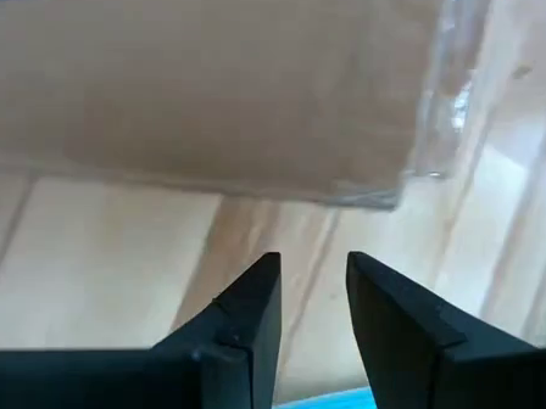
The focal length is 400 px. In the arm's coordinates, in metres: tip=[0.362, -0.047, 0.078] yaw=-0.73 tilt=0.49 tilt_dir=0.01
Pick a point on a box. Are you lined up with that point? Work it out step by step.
Box: pixel (159, 80)
Spot straight below the gripper: (242, 242)
Error right in the picture ~ -0.037 m
Error up in the picture ~ 0.069 m
Picture right, in the arm's axes = (cos(yaw), sin(yaw)) = (cos(-0.73), sin(-0.73)) = (0.745, -0.667)
Picture up, in the arm's axes = (-sin(yaw), cos(yaw)) = (0.667, 0.745)
Move = error right * picture right + error up * picture up = -0.037 * (0.745, -0.667) + 0.069 * (0.667, 0.745) = (0.018, 0.076) m
Target = tip + move = (0.362, -0.047) + (0.018, 0.076) = (0.380, 0.029) m
Distance to move = sqrt(0.018**2 + 0.076**2) = 0.078 m
Lined up (within 0.02 m)? 0.078 >= 0.02, so no
